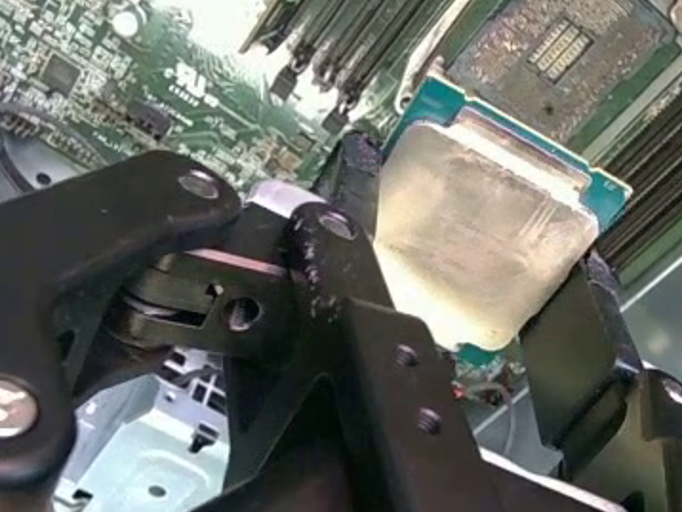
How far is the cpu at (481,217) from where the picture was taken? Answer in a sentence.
The distance between the camera and the cpu at (481,217) comes out to 0.139 meters.
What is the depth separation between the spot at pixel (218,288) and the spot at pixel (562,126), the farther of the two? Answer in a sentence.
The spot at pixel (562,126) sits deeper in the scene than the spot at pixel (218,288), by 0.158 meters.
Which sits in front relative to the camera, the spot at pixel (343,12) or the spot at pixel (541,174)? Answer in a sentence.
Weighing the spot at pixel (343,12) against the spot at pixel (541,174) for camera distance, the nearer is the spot at pixel (541,174).
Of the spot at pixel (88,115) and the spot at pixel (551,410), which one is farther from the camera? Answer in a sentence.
Between the spot at pixel (88,115) and the spot at pixel (551,410), the one that lies farther from the camera is the spot at pixel (88,115).
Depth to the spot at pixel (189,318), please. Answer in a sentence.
The z-distance from the camera to the spot at pixel (189,318) is 0.106 meters.
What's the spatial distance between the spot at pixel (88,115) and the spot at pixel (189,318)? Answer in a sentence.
A string stretched from the spot at pixel (88,115) to the spot at pixel (189,318) would measure 0.200 meters.
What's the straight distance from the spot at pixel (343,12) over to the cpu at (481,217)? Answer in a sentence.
The vector from the spot at pixel (343,12) to the cpu at (481,217) has a length of 0.134 meters.
